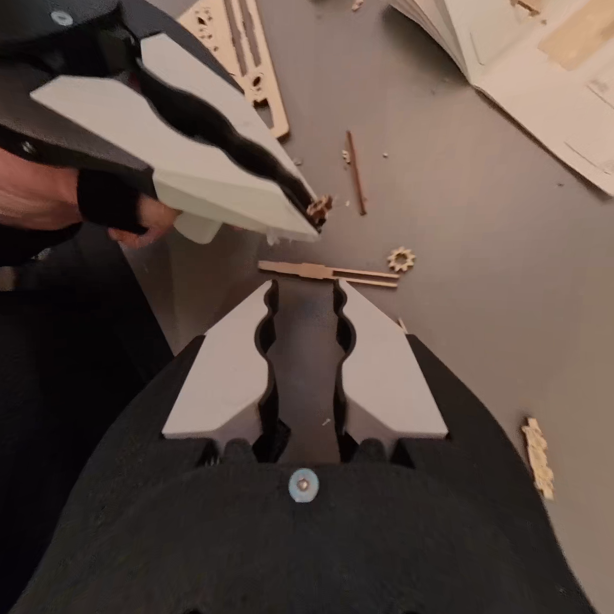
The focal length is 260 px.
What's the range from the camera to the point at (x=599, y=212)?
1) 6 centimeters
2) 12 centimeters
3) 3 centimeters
2) 12 centimeters
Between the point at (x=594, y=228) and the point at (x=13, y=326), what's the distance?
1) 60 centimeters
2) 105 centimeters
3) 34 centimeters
3) 34 centimeters
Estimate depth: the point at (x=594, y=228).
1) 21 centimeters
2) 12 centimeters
2) 12 centimeters
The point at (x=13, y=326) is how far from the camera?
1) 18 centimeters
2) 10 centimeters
1) 18 centimeters
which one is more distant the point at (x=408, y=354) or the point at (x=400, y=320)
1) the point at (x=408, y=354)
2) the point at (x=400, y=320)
2) the point at (x=400, y=320)
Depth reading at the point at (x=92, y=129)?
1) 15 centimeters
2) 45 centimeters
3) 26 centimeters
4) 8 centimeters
4) 8 centimeters
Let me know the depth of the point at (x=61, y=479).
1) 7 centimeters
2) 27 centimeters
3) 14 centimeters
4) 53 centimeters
3) 14 centimeters
